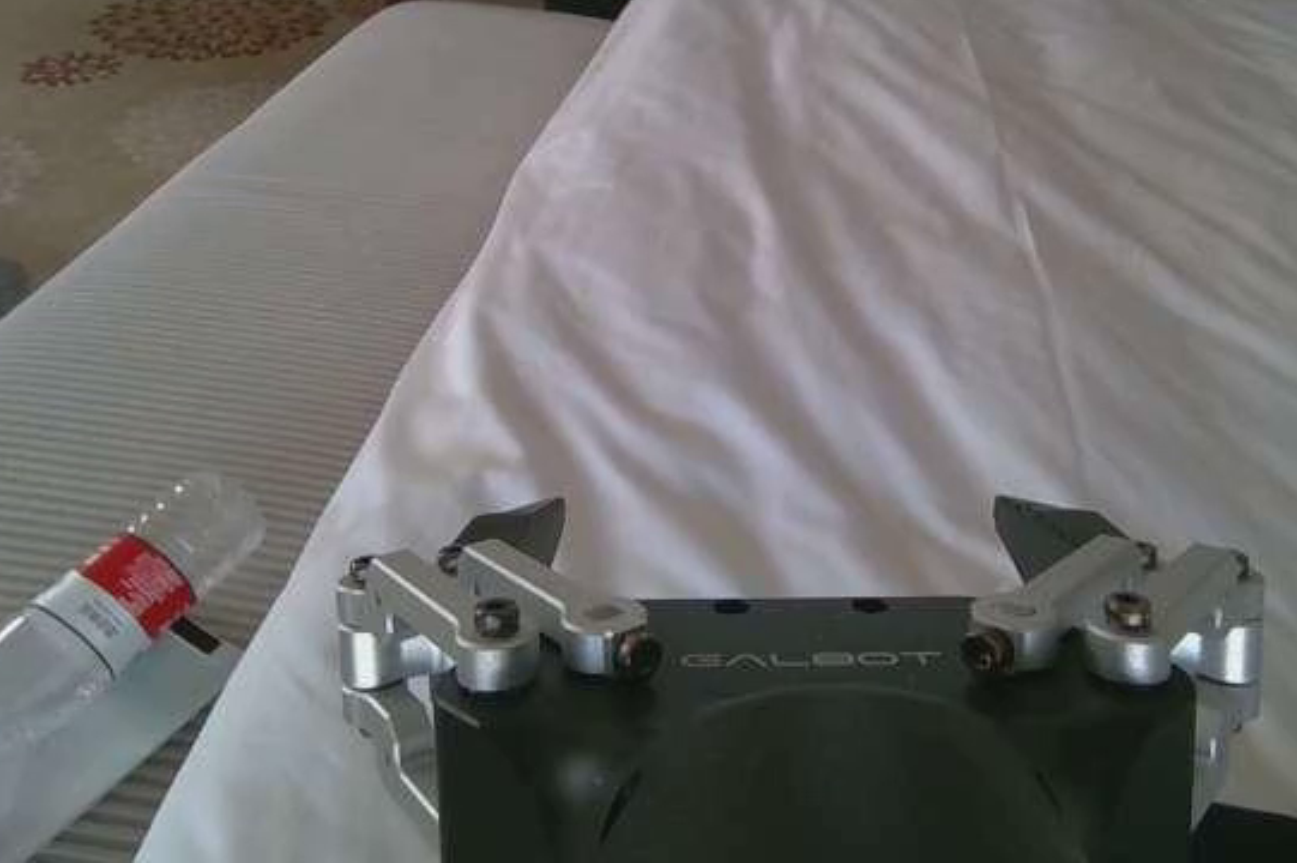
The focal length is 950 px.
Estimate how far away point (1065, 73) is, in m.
1.025
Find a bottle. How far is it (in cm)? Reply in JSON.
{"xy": [32, 672], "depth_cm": 49.8}
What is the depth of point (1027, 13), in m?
1.175
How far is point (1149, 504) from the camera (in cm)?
51.1
